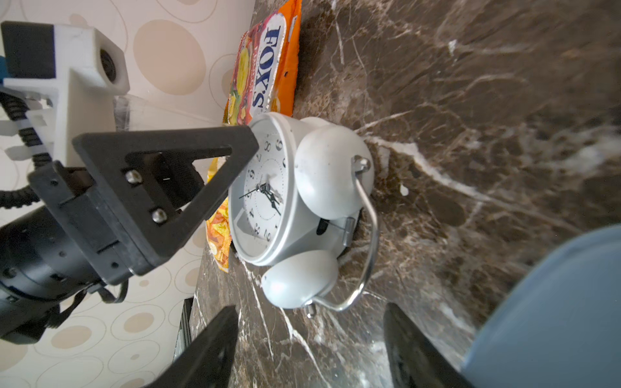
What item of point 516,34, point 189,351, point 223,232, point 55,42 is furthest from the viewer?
point 223,232

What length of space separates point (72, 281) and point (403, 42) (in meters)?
0.241

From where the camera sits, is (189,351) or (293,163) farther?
(293,163)

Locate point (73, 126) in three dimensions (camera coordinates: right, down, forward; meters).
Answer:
(-0.134, -0.035, 0.123)

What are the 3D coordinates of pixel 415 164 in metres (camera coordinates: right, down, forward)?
(0.059, -0.014, 0.120)

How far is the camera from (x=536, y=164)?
0.083 m

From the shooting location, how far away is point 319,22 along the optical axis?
20.3 centimetres

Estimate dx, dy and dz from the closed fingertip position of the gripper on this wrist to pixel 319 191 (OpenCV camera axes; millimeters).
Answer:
(5, -51, 14)

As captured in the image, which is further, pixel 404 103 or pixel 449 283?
pixel 404 103

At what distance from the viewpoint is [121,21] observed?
32.3 cm

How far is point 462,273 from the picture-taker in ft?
0.323

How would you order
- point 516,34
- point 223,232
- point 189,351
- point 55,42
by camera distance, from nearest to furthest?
point 189,351
point 516,34
point 55,42
point 223,232

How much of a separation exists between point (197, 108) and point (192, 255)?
0.322 metres

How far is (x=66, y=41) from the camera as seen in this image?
12.5 cm

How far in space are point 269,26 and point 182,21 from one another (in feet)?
0.791

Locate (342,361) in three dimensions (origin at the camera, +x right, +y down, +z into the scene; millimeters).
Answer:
(23, 107, 148)

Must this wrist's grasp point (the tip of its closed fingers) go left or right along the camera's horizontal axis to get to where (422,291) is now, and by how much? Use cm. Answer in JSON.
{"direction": "right", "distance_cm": 5.8}

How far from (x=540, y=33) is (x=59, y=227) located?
0.798 feet

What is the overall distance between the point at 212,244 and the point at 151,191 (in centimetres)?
22.6

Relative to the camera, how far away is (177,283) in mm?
537

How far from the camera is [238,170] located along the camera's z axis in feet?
0.427

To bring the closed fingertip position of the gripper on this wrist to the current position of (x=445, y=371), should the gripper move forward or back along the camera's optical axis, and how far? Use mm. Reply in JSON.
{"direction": "back", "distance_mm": 36}

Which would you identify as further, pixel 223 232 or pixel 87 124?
pixel 223 232

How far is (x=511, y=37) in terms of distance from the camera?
0.092 metres

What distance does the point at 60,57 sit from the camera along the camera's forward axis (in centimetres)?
12.4

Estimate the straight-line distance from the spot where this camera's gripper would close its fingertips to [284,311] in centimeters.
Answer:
12.7

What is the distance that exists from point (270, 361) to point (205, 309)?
0.259 meters
